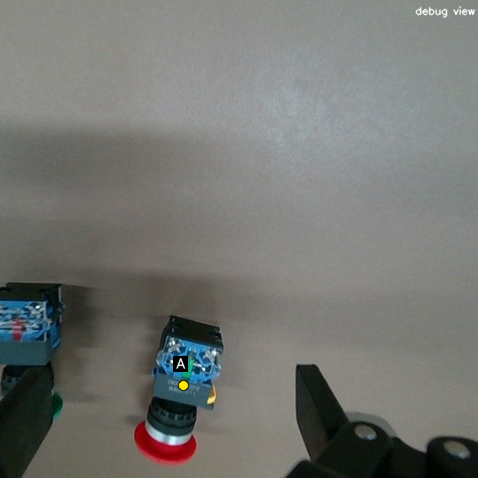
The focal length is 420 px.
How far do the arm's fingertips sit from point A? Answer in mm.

78 millimeters

